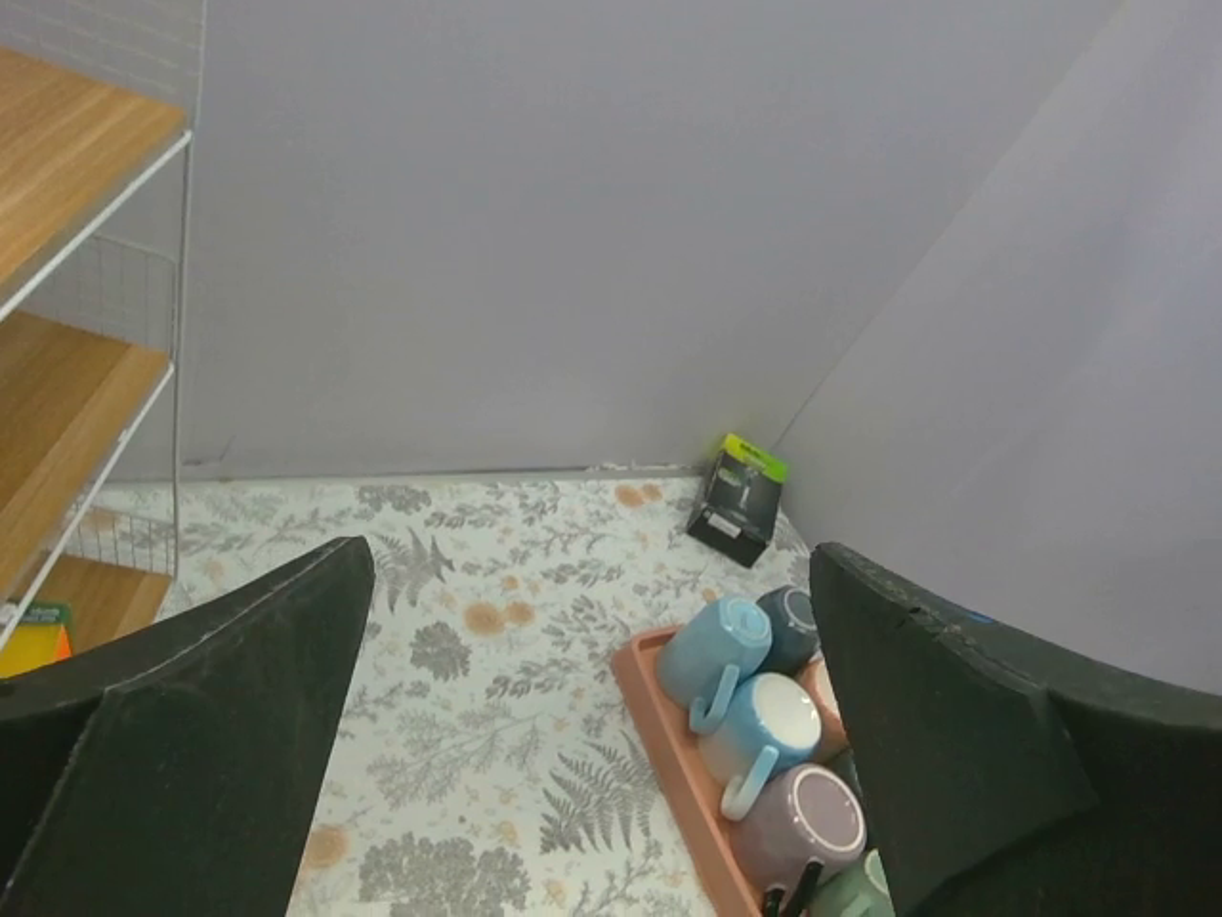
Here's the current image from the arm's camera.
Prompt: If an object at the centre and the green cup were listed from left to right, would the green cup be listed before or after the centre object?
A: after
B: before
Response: A

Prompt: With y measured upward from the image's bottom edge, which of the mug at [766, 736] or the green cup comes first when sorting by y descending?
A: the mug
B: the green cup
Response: A

